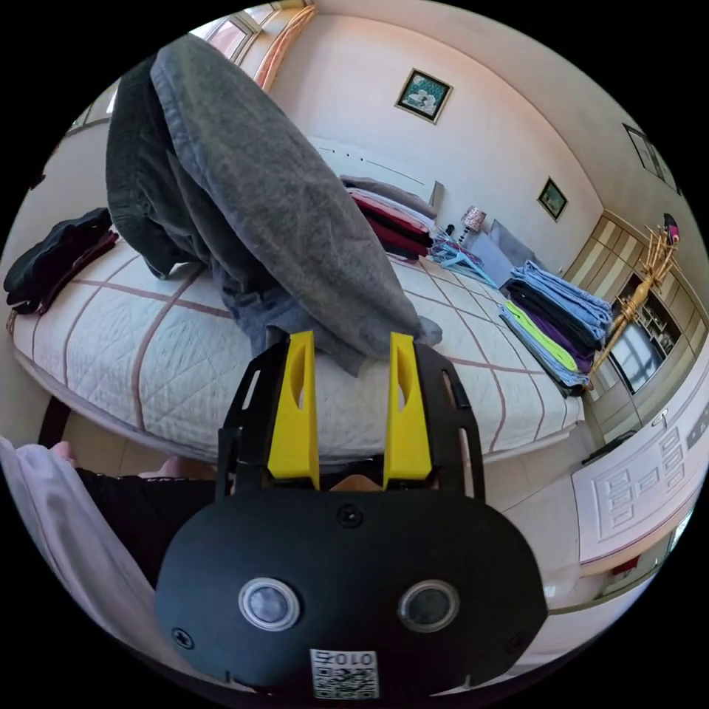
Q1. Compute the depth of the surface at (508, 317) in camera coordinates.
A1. 0.615 m.

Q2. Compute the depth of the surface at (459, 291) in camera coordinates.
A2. 0.613 m.

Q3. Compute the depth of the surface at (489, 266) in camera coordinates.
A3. 1.650 m.

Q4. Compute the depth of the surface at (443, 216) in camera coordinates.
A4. 1.821 m.

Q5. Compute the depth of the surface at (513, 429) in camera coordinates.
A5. 0.328 m.

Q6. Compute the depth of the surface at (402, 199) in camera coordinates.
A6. 0.463 m.

